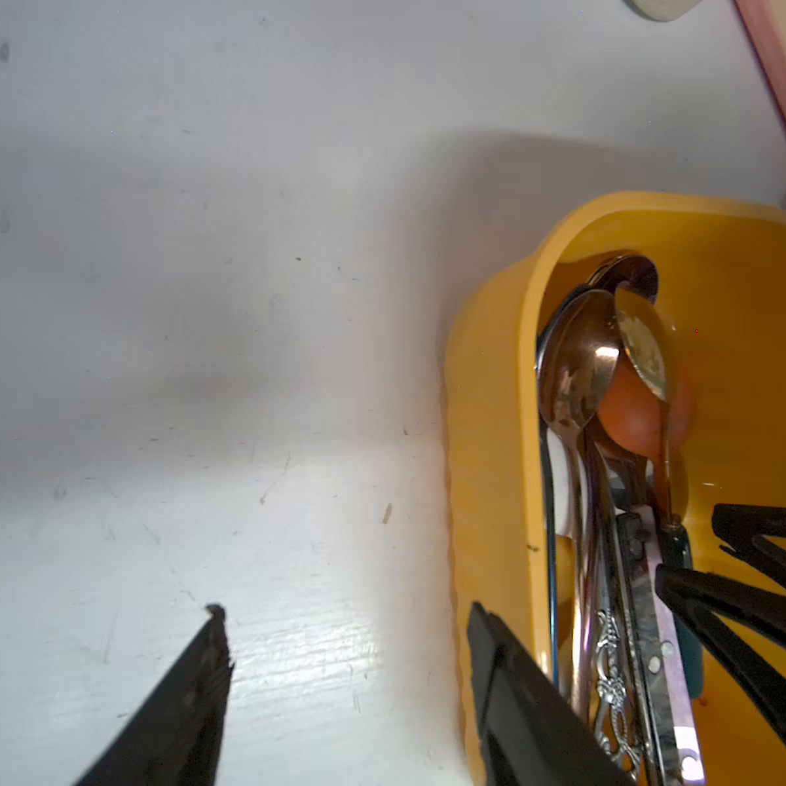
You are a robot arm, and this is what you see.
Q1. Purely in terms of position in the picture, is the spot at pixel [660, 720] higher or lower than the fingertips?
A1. lower

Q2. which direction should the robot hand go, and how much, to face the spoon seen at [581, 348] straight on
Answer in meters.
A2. right by 0.088 meters; up by 0.025 meters

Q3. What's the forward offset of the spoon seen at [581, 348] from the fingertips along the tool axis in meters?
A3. roughly 0.092 meters

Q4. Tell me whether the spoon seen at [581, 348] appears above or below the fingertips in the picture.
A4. above

